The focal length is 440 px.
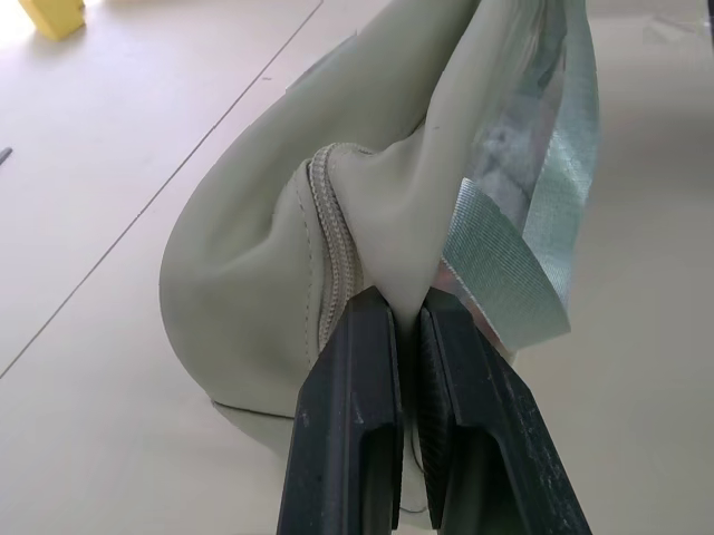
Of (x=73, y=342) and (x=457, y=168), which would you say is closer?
(x=457, y=168)

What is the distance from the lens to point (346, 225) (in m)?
0.09

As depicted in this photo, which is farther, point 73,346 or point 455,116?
point 73,346

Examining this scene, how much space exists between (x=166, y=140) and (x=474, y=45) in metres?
0.33

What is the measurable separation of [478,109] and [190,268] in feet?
0.26

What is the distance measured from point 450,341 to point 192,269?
6.4 centimetres

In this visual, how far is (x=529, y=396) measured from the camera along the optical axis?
2.56 inches

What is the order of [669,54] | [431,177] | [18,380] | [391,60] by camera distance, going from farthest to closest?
[669,54], [18,380], [391,60], [431,177]

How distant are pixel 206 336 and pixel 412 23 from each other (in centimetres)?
10.8

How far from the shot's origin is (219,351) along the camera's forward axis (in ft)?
0.35

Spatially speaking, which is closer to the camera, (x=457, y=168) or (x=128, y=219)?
(x=457, y=168)

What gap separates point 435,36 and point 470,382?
0.11 m

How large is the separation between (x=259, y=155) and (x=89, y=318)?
0.22m

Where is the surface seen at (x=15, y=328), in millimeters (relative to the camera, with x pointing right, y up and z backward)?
(-222, -39, -277)

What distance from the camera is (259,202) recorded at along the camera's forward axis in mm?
112

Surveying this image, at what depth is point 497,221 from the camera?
10.7 centimetres

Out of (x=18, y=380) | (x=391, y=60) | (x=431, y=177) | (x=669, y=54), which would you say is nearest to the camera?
(x=431, y=177)

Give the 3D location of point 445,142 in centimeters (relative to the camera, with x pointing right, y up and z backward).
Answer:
(1.9, 2.8, -9.8)

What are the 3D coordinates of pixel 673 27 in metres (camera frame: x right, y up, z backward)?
(0.274, 0.211, -0.381)

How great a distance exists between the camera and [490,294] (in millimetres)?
116

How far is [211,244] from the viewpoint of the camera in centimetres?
10.5

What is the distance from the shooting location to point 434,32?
130 mm

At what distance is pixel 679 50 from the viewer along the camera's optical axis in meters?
0.36
